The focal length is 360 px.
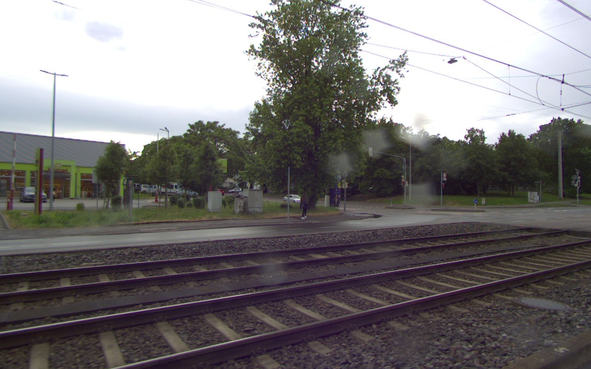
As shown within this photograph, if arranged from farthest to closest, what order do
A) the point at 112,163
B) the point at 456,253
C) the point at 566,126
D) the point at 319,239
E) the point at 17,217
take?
the point at 566,126 > the point at 112,163 > the point at 17,217 > the point at 319,239 > the point at 456,253

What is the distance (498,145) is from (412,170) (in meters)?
14.9

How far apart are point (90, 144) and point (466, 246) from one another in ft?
164

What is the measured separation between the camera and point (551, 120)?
6629cm

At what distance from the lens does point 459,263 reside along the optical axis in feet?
28.2

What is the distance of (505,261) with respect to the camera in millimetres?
9120

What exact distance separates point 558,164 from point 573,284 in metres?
67.5

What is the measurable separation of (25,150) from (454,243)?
49.5 metres

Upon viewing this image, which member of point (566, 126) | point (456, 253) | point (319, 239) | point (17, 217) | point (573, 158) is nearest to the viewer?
point (456, 253)

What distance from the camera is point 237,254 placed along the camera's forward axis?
8.85 m

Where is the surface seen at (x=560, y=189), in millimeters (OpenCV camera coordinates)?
(43473, 777, 61516)

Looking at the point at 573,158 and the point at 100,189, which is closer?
the point at 100,189

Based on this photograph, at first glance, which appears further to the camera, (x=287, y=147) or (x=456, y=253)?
(x=287, y=147)

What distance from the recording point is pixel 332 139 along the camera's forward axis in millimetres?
23913

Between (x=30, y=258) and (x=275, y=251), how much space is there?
5.56 meters

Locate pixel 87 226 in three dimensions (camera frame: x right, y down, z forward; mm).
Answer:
(-9204, 1777, 15350)

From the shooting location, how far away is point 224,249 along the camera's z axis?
31.1 ft

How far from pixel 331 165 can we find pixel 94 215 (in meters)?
16.4

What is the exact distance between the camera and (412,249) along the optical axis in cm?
1029

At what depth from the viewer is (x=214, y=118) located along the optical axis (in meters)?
68.4

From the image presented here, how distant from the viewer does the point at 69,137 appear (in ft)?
151

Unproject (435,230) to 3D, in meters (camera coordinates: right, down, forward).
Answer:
(5.50, 1.76, 14.49)

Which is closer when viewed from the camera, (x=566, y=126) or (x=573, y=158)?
(x=573, y=158)
